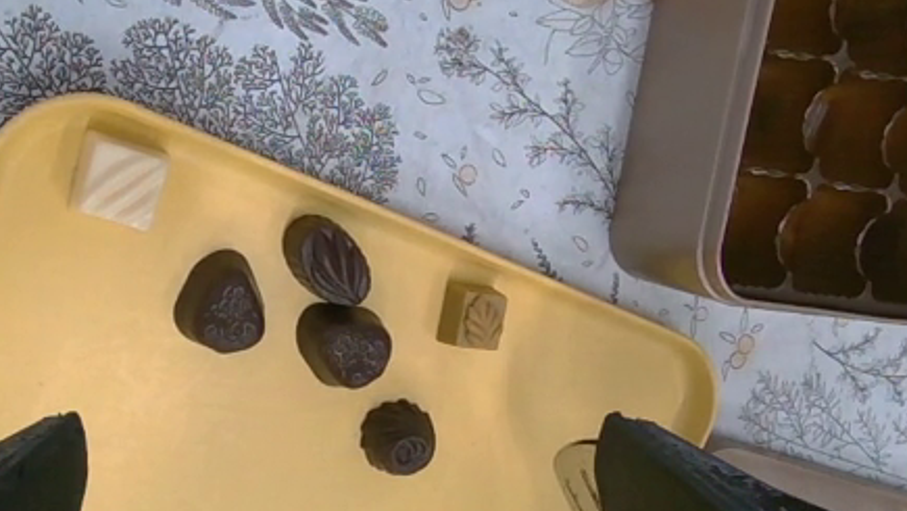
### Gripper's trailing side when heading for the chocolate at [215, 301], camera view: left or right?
Right.

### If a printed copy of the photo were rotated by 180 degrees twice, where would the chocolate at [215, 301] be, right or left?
Left.

